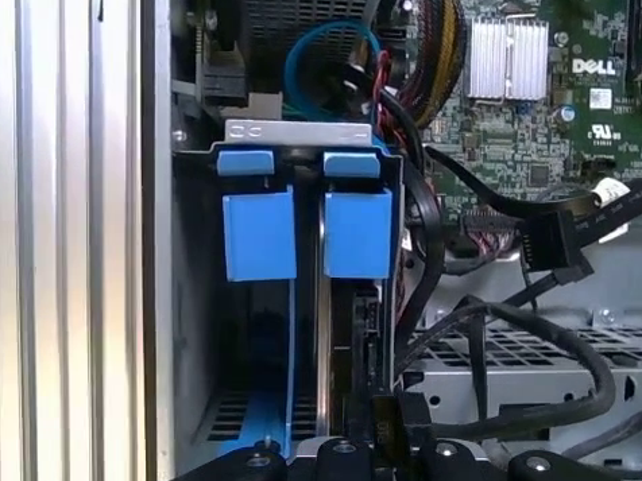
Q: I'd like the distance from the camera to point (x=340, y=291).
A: 17.0 centimeters
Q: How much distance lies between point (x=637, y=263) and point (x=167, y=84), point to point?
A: 30.1 centimeters
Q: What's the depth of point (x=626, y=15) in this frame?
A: 29.9 centimeters
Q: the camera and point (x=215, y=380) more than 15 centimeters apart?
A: yes
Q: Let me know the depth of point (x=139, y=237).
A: 31.1 centimeters
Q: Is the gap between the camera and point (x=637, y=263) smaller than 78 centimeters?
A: yes
